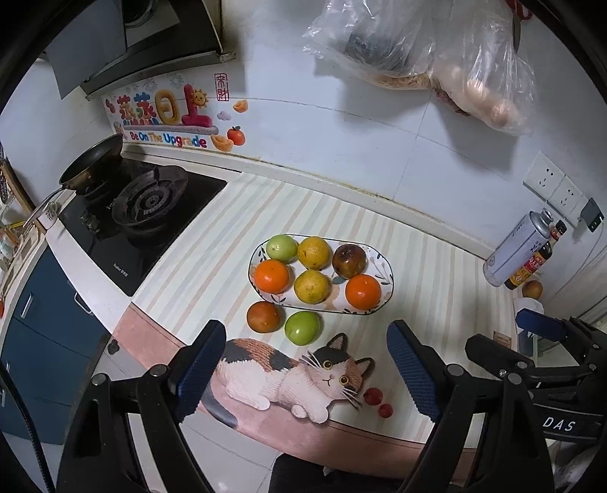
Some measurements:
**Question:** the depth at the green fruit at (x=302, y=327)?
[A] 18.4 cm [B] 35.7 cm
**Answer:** [B]

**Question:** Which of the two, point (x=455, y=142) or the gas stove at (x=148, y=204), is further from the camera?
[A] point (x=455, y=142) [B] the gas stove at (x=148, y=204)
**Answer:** [B]

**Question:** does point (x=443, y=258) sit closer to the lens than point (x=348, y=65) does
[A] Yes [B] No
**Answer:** [B]

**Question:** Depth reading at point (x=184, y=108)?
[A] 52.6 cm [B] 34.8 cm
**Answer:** [A]

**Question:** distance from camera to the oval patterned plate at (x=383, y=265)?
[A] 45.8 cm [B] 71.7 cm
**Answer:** [A]

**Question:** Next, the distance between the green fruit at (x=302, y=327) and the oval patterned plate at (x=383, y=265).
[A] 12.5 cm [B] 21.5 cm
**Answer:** [B]

